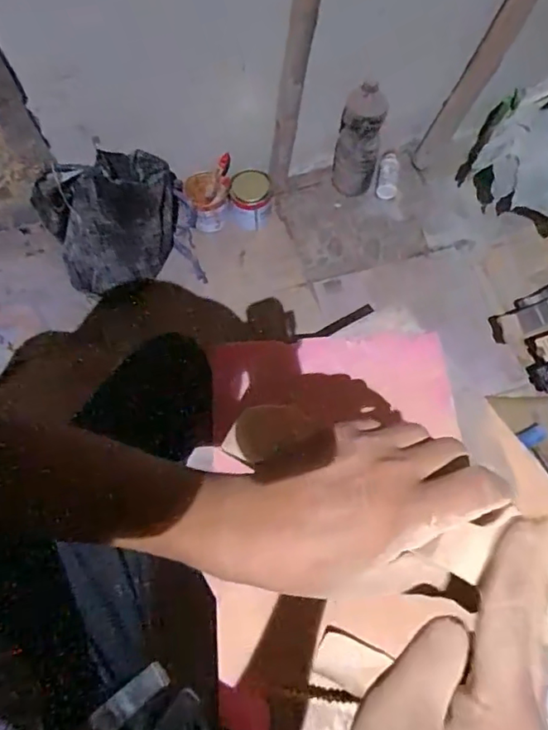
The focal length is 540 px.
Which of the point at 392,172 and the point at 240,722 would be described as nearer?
the point at 240,722

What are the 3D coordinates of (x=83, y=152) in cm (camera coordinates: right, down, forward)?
(-42.0, -46.9, 119.1)

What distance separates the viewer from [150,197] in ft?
3.629

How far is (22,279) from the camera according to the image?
1.282 m

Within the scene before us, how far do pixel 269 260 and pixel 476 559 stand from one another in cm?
111.6

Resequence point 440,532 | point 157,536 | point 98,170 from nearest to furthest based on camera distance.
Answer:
point 440,532, point 157,536, point 98,170

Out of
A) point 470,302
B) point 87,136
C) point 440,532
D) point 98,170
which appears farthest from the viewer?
point 470,302

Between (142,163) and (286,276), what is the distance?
0.413m

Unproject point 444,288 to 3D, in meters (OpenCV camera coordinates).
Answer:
(0.414, -0.187, 1.316)

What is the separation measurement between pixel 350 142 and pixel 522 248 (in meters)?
0.506

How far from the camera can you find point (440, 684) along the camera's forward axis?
23.9 cm

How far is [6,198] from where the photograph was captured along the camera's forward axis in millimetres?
1366

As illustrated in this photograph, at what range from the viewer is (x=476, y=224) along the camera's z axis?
1357mm

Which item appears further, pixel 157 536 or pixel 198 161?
pixel 198 161

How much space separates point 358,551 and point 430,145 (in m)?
1.361

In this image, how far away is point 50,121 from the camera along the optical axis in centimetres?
111.1

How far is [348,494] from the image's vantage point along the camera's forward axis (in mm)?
284

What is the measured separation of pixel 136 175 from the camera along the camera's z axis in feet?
3.571

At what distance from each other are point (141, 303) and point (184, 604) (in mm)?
793

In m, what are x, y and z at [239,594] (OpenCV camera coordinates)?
(-0.042, 0.281, 0.675)

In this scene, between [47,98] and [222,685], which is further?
[47,98]

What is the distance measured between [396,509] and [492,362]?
41.73 inches

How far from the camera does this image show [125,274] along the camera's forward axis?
3.903 ft
